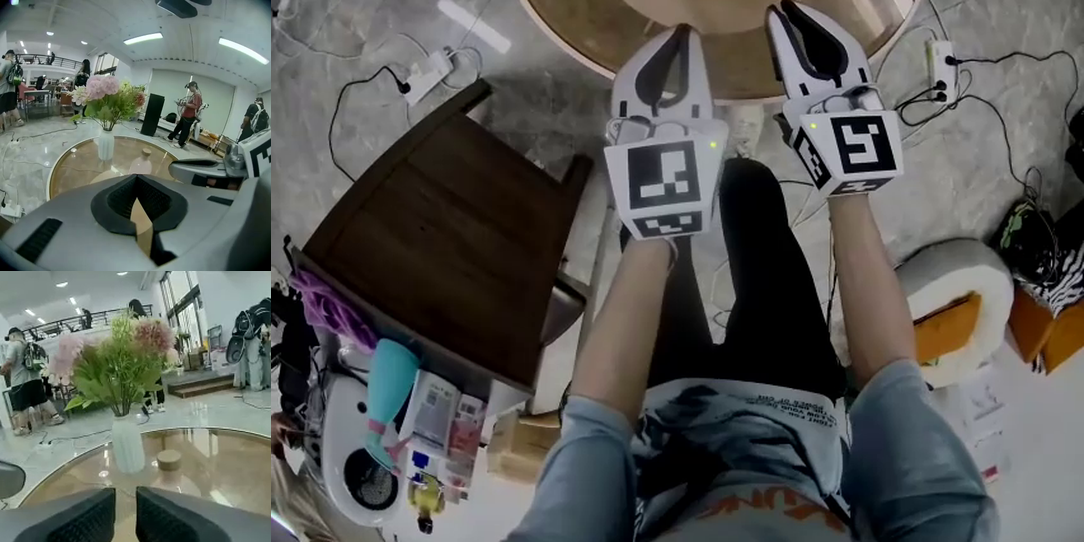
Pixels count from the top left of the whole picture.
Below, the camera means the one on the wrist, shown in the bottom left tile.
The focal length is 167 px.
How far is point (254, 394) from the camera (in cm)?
209.6
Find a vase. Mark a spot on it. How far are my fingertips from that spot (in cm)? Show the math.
Where the fingertips would meet: at (116, 483), depth ≈ 10.7 cm
Vase: at (127, 444), depth ≈ 32.2 cm
Forward = object depth - fingertip depth = 32.2 - 10.7 = 21.5 cm
Right of the fingertips ≈ 0.7 cm
Down from the fingertips ≈ 2.4 cm
Total distance = √(forward² + right² + down²) = √(21.5² + 0.7² + 2.4²) = 21.6 cm
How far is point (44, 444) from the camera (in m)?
1.784
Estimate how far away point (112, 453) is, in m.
0.479
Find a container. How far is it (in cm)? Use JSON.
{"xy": [168, 460], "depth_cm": 18.4}
